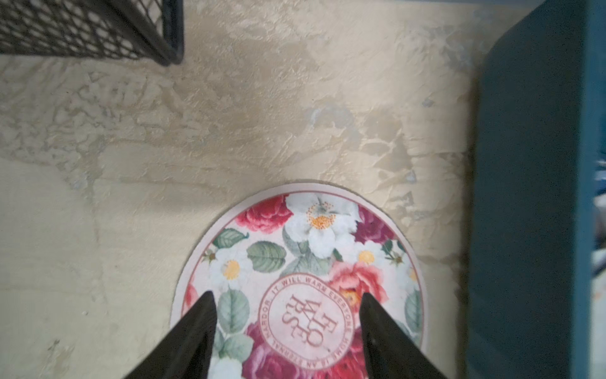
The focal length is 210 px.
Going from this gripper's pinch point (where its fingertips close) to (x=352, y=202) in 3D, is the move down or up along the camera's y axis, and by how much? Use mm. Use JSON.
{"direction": "up", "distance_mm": 39}

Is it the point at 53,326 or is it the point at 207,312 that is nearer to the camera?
the point at 207,312

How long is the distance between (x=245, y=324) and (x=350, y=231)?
0.092 metres

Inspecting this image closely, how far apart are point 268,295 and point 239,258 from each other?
30 mm

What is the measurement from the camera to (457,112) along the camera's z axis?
0.522 feet

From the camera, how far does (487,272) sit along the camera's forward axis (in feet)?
0.433

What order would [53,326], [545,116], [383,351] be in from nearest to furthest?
[383,351]
[545,116]
[53,326]

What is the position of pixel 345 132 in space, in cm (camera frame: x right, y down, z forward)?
(3.4, -3.6, 15.3)

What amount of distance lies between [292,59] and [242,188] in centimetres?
9.2

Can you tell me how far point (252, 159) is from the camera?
14.7cm

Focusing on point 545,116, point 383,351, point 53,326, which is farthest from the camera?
point 53,326

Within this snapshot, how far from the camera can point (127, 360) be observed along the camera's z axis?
137 mm

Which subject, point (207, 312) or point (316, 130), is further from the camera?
point (316, 130)

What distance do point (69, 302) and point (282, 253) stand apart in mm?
138

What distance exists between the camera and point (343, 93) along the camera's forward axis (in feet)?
0.502

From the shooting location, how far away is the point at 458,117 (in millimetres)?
159

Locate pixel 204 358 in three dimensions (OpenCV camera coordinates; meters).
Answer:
(-0.032, 0.055, 0.072)

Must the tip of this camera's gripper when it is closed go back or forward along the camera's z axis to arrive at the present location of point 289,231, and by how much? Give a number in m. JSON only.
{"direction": "forward", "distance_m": 0.051}

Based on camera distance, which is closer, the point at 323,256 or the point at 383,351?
the point at 383,351

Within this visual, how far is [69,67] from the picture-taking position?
0.138 m

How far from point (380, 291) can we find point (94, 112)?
22.5 centimetres

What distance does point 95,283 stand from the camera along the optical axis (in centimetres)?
13.6

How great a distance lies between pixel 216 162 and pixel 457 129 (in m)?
0.177

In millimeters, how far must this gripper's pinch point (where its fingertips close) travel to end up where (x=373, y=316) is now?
32

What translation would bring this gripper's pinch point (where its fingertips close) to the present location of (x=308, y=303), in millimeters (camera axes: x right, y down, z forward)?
(7, 26, 51)

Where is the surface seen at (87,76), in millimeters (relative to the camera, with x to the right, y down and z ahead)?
(-138, -67, 139)

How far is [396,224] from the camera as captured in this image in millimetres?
154
